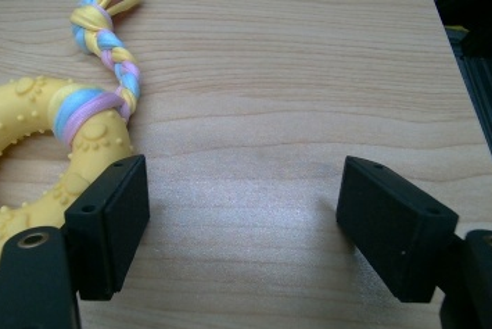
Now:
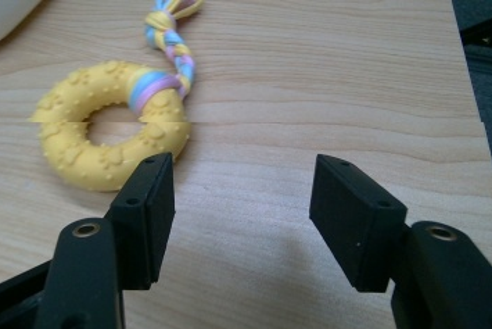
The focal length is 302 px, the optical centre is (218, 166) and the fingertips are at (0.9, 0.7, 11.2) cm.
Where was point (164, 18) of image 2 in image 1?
[95, 15]
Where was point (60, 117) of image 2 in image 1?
out of view
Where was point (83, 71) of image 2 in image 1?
out of view
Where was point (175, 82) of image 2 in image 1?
[114, 101]
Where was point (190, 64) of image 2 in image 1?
[134, 73]
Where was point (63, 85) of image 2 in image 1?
out of view
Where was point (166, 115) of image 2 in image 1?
[104, 150]
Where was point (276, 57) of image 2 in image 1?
[240, 58]
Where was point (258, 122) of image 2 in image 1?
[226, 143]
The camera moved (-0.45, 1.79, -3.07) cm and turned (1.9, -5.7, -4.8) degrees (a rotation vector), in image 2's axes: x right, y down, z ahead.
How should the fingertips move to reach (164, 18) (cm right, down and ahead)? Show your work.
Match in image 1: (95, 15)
Lens distortion: small
Corrected for the turn = (95, 15) rotated by (-1.9, 5.7, 4.8) degrees = (142, 24)
Shift in x = 142 - 164 = -22 px
Pixels from centre = 142 - 218 = -76 px
Depth = (focal length * move right - pixels from centre * move ahead) / shift = (302 * (-0.45) - (-76) * (-3.07)) / (-22) = (-135.9 - 233.32) / (-22) = -369.22 / (-22) = 16.8 cm
Right of the camera = (x - centre x) * depth / focal length = (164 - 218) * 16.8 / 302 = -3.0 cm
Down from the camera = (y - centre y) * depth / focal length = (18 - 166) * 16.8 / 302 = -8.2 cm
Offset = (right, down, depth) - fingertips = (-3.0, -8.2, 16.8) - (0.9, 0.7, 11.2) = (-3.9, -8.9, 5.6) cm
If I closed now, would that point be between the fingertips? no
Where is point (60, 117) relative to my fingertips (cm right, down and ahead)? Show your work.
Match in image 1: out of view, so can't triangulate
Depth ~ 13.9 cm
Right of the camera = (x - centre x) * depth / focal length = (60 - 218) * 13.9 / 302 = -7.3 cm
Down from the camera = (y - centre y) * depth / focal length = (117 - 166) * 13.9 / 302 = -2.3 cm
Offset = (right, down, depth) - fingertips = (-7.3, -2.3, 13.9) - (0.9, 0.7, 11.2) = (-8.2, -3.0, 2.7) cm
If I closed now, would that point be between the fingertips? no
